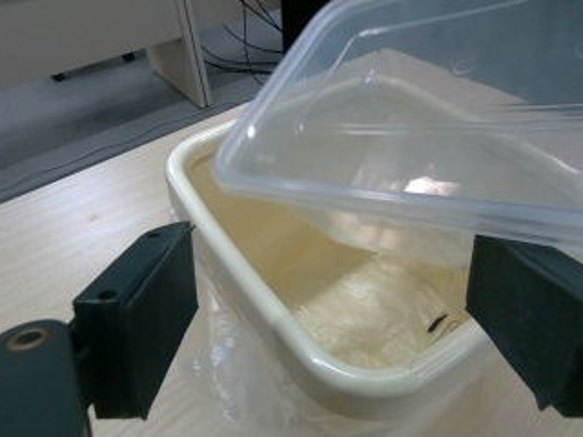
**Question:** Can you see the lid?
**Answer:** yes

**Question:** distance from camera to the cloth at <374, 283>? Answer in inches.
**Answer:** I can't see the cloth here.

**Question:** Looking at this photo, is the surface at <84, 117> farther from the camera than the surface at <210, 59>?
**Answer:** no

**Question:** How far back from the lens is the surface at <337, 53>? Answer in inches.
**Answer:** 7.3 inches.

